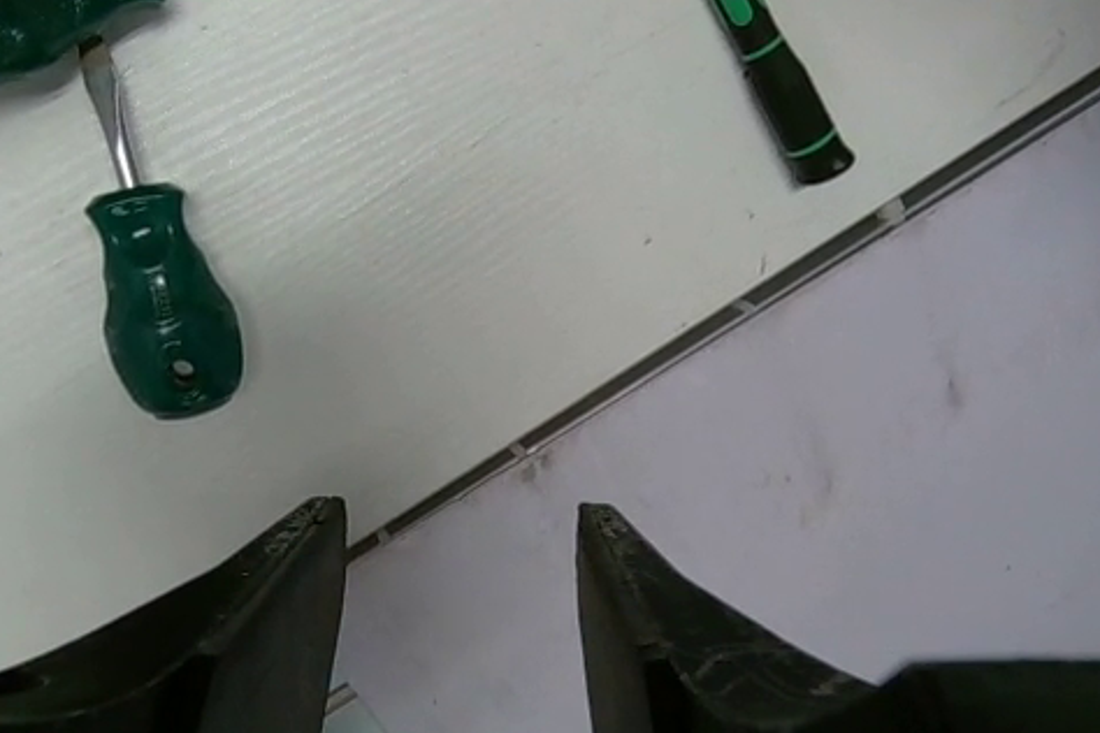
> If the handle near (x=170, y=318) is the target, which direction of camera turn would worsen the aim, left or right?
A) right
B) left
A
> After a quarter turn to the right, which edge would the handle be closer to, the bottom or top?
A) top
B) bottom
A
